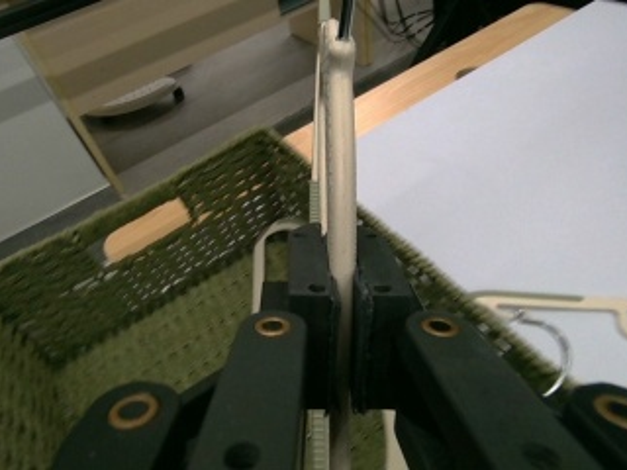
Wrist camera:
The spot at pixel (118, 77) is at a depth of 130 cm.
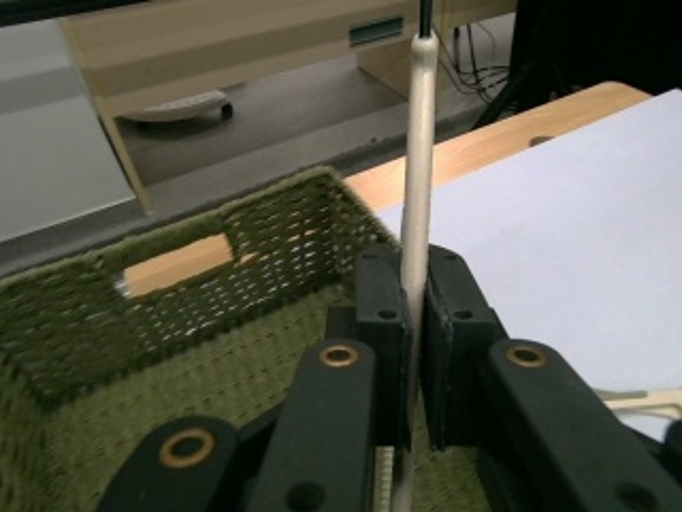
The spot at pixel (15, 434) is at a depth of 29 cm.
